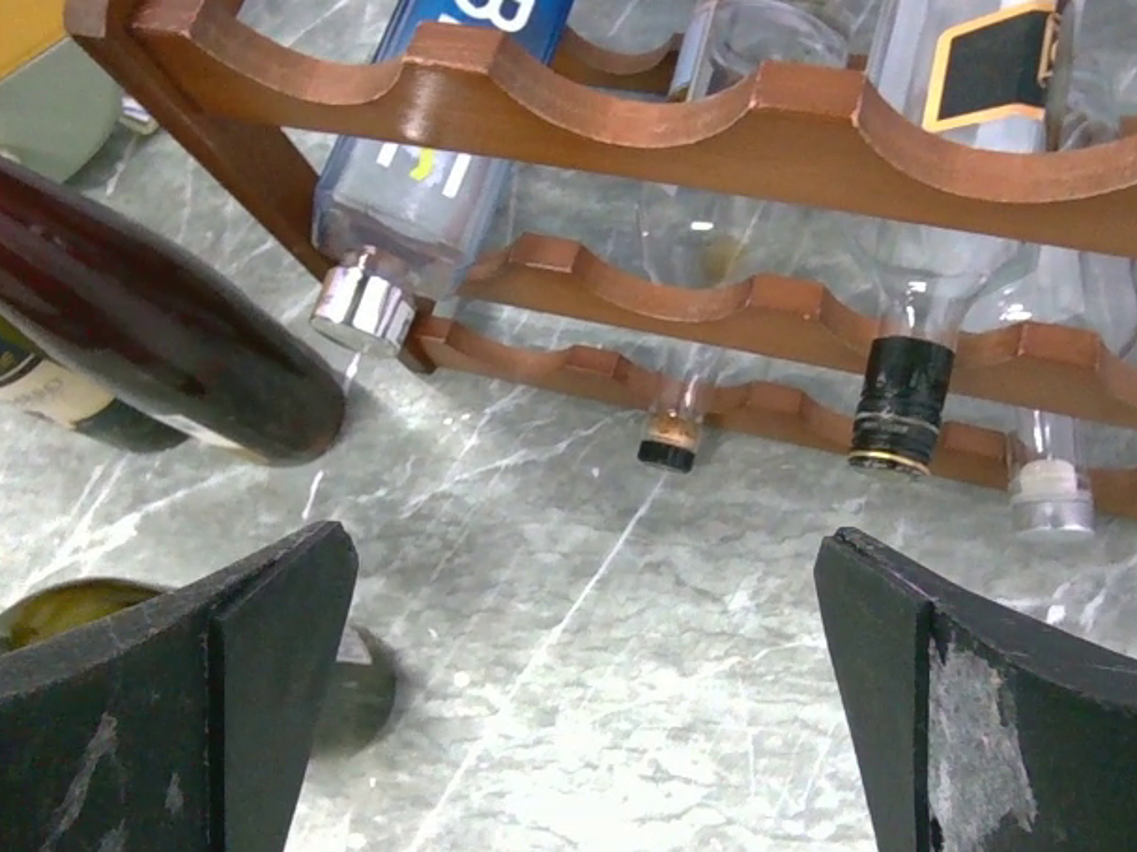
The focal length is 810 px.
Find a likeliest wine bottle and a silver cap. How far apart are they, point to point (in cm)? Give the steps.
Likeliest wine bottle: at (135, 316), depth ≈ 32.9 cm
Silver cap: at (359, 318), depth ≈ 29.0 cm
Difference in the image plane ≈ 10.5 cm
Depth difference = 32.9 - 29.0 = 3.9 cm
Distance = sqrt(difference in the image plane^2 + depth difference^2) = sqrt(10.5^2 + 3.9^2) = 11.2 cm
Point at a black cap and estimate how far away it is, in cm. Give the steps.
Location: (894, 419)
Edge pixels: (888, 470), (914, 338)
Apparent size = sqrt((914 - 888)^2 + (470 - 338)^2) = 135 px
Physical size ≈ 4.7 cm
Distance = focal length * physical size / apparent size = 810 * 4.7 / 135 = 28.2 cm
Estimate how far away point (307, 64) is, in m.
0.25
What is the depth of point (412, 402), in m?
0.48
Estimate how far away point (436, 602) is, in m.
0.44
